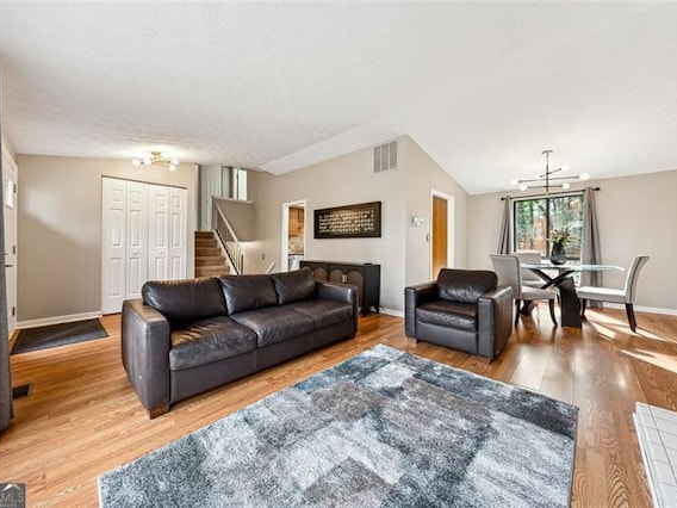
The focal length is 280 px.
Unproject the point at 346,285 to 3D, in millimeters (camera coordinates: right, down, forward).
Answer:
(95, 393, 3505)

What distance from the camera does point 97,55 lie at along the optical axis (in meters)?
1.98

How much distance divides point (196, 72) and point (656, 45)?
13.2 feet

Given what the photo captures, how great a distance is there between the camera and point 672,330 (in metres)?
3.83

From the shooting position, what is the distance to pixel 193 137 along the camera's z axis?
375 centimetres

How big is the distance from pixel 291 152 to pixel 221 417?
401 centimetres

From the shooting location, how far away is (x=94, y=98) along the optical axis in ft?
8.28

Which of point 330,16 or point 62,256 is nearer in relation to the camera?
point 330,16

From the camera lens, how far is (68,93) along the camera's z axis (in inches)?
94.6

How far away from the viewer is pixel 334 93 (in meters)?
2.89

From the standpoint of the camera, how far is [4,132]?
3.04m

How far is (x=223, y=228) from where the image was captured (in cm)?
742

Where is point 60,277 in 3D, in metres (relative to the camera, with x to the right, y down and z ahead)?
(-4.11, 0.34, 4.06)

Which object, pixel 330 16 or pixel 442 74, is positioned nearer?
pixel 330 16

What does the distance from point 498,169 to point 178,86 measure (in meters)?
5.33

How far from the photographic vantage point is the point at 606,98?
3.27 m

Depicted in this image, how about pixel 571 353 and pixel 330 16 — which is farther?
pixel 571 353

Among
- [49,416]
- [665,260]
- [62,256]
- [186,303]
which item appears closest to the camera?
[49,416]

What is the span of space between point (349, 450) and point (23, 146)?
5.08 m

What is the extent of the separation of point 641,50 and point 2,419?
5682 mm

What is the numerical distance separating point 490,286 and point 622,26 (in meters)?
2.53

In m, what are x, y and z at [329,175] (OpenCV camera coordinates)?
(-0.18, -1.55, 5.60)

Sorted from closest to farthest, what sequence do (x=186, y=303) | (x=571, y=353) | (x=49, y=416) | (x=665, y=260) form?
(x=49, y=416)
(x=186, y=303)
(x=571, y=353)
(x=665, y=260)
